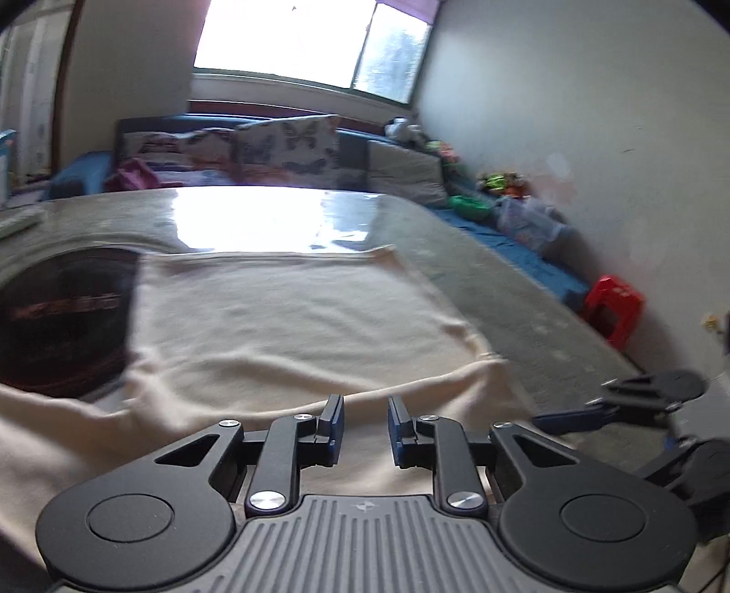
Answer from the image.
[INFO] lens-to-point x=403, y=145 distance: 7.1 feet.
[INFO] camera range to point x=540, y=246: 6.0 feet.
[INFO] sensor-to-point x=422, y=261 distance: 1.5 feet.
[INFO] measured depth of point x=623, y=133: 4.5 feet.
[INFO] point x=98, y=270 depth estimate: 0.8 feet.
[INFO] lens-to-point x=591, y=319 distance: 5.1 feet.
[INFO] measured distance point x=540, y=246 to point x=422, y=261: 5.6 feet.
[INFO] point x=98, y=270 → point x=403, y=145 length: 7.6 feet.
